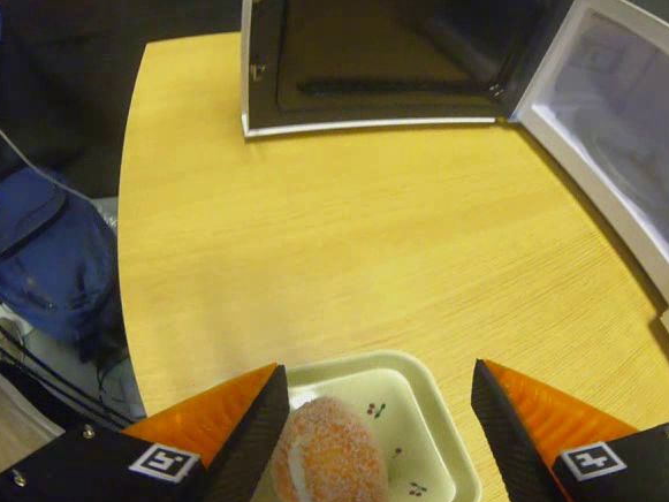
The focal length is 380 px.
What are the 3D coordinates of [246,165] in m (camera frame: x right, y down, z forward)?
(-0.087, -0.093, 0.347)

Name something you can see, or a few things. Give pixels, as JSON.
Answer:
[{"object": "doughnut", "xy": [329, 470]}]

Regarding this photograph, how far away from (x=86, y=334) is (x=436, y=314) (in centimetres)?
75.7

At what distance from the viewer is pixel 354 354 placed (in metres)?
0.257

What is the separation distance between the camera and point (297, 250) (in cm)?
30.1

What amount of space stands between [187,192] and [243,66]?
140mm

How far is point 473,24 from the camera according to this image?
29.0 centimetres

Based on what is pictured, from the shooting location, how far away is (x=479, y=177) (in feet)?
1.235

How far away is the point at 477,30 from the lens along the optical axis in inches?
11.74

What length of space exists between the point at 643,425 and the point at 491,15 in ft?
1.604

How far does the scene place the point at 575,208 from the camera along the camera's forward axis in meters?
0.368

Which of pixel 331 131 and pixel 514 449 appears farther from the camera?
pixel 331 131

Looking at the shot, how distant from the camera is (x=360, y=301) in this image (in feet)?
0.922

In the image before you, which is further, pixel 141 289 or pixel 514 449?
pixel 141 289

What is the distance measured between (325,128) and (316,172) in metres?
0.063

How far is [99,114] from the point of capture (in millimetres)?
909

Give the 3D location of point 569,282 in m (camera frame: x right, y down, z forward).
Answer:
(0.226, 0.040, 0.308)
